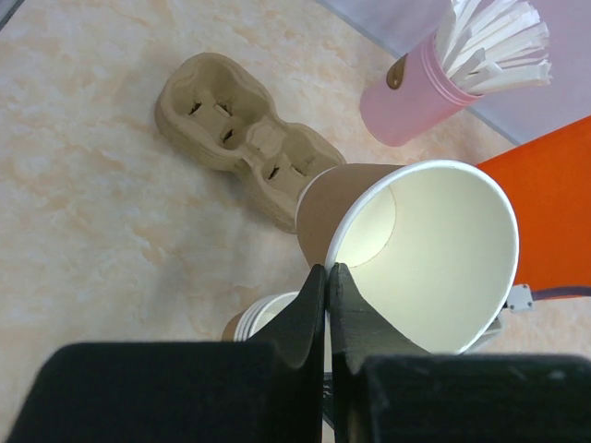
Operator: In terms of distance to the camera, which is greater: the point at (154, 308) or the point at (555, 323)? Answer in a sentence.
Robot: The point at (555, 323) is further away.
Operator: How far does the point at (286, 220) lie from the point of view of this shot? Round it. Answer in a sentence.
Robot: It's 17 in away.
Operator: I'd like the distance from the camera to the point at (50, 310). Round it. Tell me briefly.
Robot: Somewhere near 15 in.
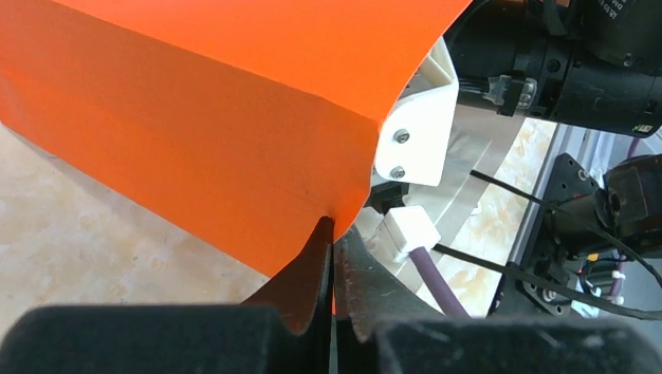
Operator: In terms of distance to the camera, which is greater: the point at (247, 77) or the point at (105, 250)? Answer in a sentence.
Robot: The point at (105, 250) is further away.
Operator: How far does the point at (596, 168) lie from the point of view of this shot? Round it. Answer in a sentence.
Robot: It's 23 in away.
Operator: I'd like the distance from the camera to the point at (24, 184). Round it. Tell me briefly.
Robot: Somewhere near 11 in.
